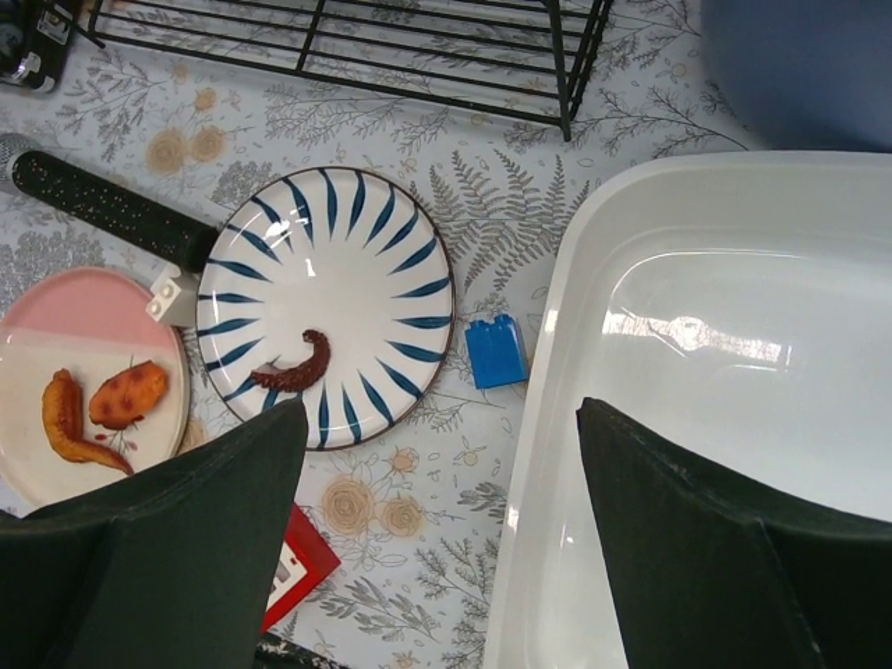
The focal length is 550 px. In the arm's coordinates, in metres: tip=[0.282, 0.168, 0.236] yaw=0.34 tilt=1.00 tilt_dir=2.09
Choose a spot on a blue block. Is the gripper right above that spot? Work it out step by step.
Blue block: at (494, 342)
Going straight down, the gripper lands at: (536, 403)
Offset right in the image ≈ -0.022 m
Offset up in the image ≈ 0.037 m
Image right, in the arm's axes = (cos(yaw), sin(yaw)) = (cos(0.34), sin(0.34)) = (0.943, 0.333)
Image up, in the arm's axes = (-sin(yaw), cos(yaw)) = (-0.333, 0.943)
Move = offset right * image right + offset up * image up = -0.022 * (0.943, 0.333) + 0.037 * (-0.333, 0.943) = (-0.033, 0.028) m
Goal = tip + move = (0.282, 0.168) + (-0.033, 0.028) = (0.249, 0.196) m
Length of the move = sqrt((-0.033)^2 + 0.028^2) = 0.043 m
Lined up (within 0.02 m)? 0.043 >= 0.02, so no
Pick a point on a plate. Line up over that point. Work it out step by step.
Plate: at (332, 251)
Going straight down, the gripper lands at: (536, 403)
Offset right in the image ≈ -0.145 m
Offset up in the image ≈ 0.110 m
Image right, in the arm's axes = (cos(yaw), sin(yaw)) = (cos(0.34), sin(0.34)) = (0.943, 0.333)
Image up, in the arm's axes = (-sin(yaw), cos(yaw)) = (-0.333, 0.943)
Move = offset right * image right + offset up * image up = -0.145 * (0.943, 0.333) + 0.110 * (-0.333, 0.943) = (-0.173, 0.055) m
Goal = tip + move = (0.282, 0.168) + (-0.173, 0.055) = (0.109, 0.223) m
Length of the move = sqrt((-0.173)^2 + 0.055^2) = 0.182 m
Lined up before the move (within 0.02 m)? 0.182 >= 0.02, so no
